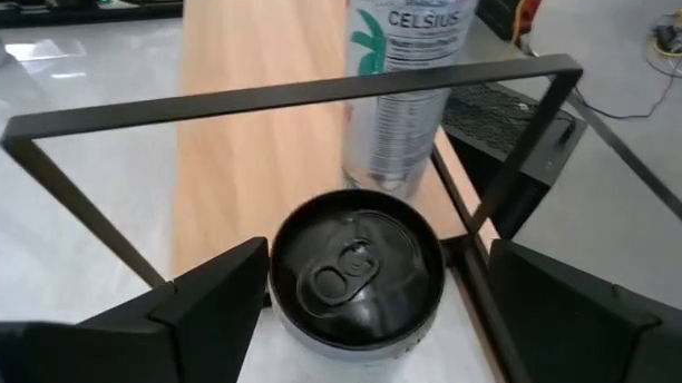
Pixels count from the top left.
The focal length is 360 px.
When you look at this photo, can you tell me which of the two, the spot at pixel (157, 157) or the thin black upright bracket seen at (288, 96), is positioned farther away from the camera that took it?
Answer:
spot at pixel (157, 157)
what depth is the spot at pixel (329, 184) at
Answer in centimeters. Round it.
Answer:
27
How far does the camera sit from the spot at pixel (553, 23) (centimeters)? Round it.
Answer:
220
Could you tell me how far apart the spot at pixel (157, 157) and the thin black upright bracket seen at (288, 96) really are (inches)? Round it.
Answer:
11
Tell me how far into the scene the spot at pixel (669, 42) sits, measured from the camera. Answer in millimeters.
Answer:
2121
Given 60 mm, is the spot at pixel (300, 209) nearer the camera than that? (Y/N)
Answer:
N.
